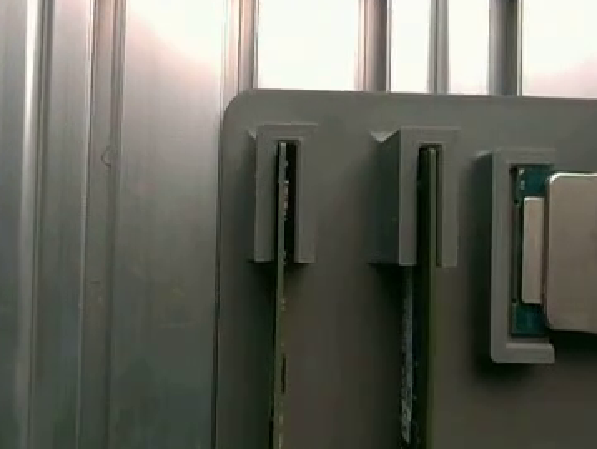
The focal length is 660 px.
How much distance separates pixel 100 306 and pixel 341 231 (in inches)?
2.90

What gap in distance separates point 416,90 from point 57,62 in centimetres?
10.8

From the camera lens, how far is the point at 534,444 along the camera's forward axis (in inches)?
7.54

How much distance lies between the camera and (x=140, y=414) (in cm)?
18.7

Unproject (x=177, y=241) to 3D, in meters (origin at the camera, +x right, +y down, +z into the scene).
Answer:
(-0.036, 0.005, 0.190)

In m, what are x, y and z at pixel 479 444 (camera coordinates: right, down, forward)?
(0.051, 0.062, 0.190)

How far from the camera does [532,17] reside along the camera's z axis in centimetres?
20.5

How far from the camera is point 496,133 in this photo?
19.5 centimetres

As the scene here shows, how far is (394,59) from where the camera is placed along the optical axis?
200 millimetres

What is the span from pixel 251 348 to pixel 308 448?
32mm

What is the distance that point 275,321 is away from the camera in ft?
0.54

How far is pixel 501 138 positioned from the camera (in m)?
0.20

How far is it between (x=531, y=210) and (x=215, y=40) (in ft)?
0.33

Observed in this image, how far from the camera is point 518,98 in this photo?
197 mm

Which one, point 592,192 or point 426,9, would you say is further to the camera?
point 426,9

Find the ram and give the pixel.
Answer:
[281,325]
